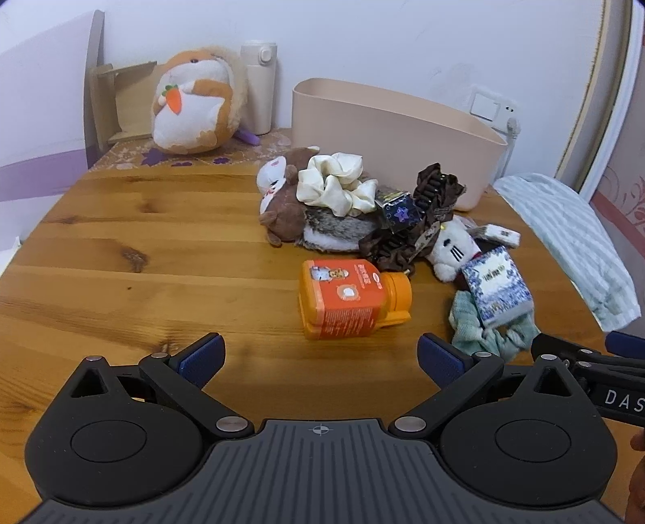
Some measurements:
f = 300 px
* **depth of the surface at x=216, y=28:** 41.7 cm
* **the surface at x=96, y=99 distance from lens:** 38.3 cm
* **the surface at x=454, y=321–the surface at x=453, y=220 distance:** 10.7 cm
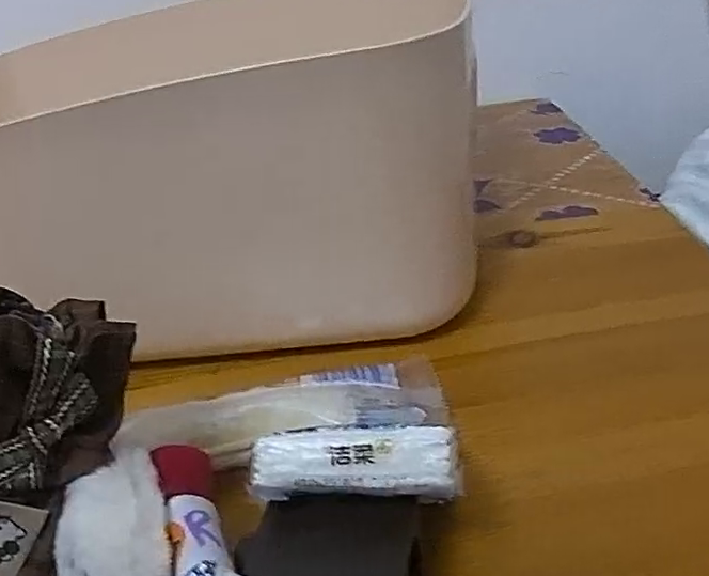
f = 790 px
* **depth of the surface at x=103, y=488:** 19.0 cm
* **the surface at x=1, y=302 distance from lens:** 20.0 cm
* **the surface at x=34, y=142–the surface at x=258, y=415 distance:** 12.2 cm
